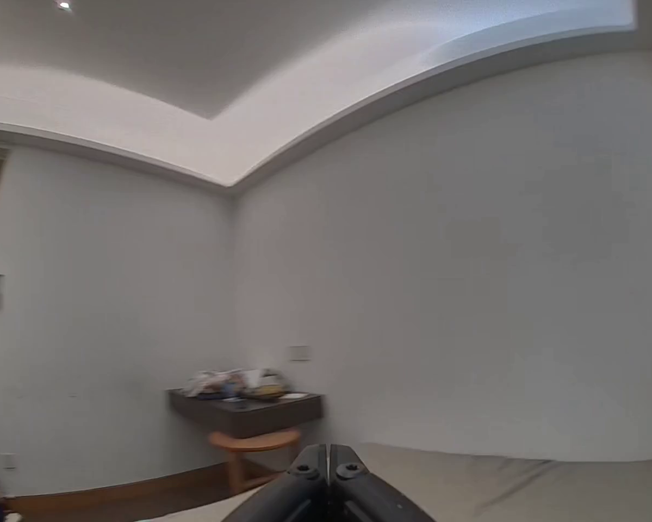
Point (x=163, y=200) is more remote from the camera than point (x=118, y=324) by 0.46 metres.
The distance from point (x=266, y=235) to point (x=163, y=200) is 0.87 metres.
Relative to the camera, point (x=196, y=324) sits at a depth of 2.17 metres.
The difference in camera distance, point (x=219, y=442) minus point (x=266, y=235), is -1.08 metres.
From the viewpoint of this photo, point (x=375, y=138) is 1.75 metres away.
